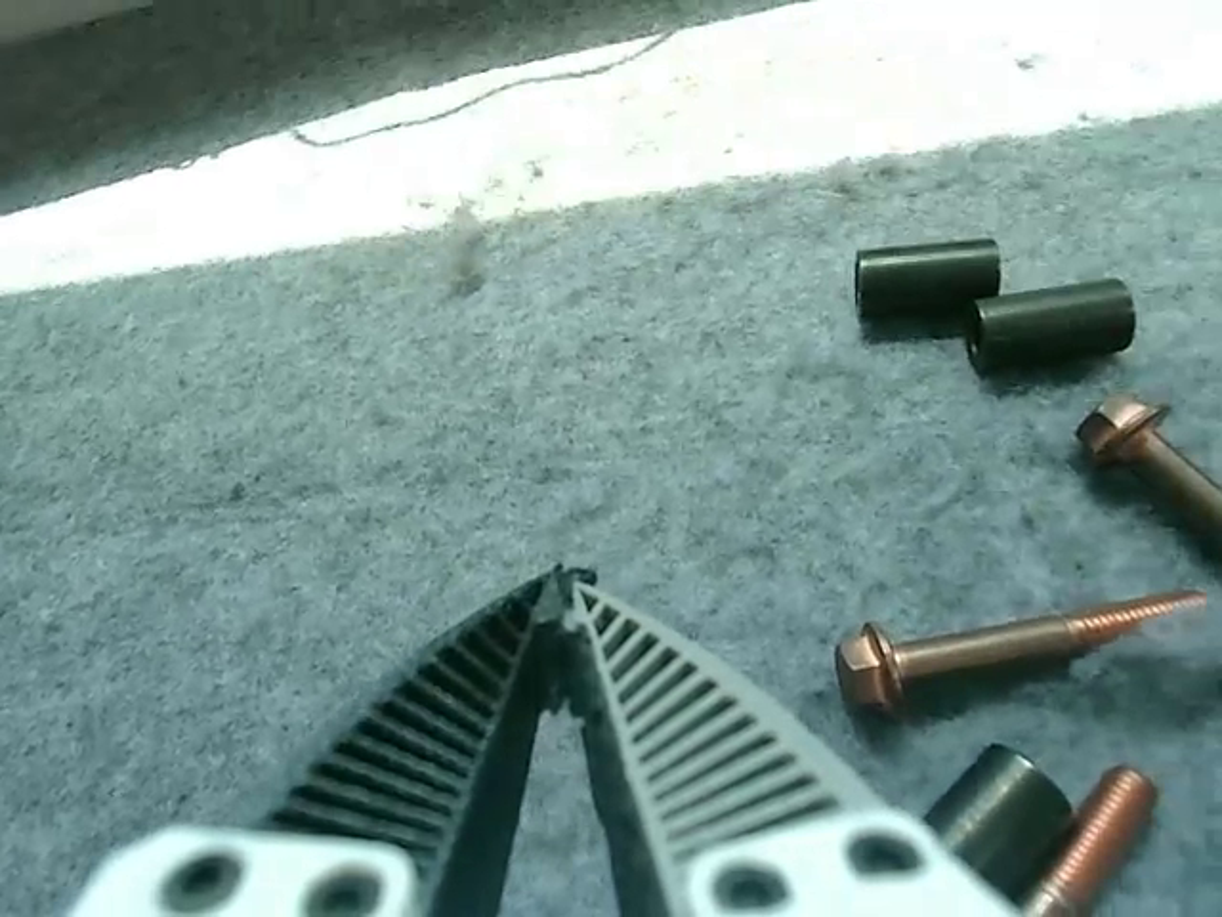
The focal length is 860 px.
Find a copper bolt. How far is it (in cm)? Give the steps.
Location: (1114, 816)
Edges: (1072, 837), (1117, 866)
Span in the image = sqrt((1117 - 1072)^2 + (866 - 837)^2) = 54 px
True span: about 1.0 cm
Distance = focal length * true span / span in the image = 860 * 1.0 / 54 = 15.9 cm
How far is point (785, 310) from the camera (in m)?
0.242
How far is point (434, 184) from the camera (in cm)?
30.4
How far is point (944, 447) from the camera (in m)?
0.210
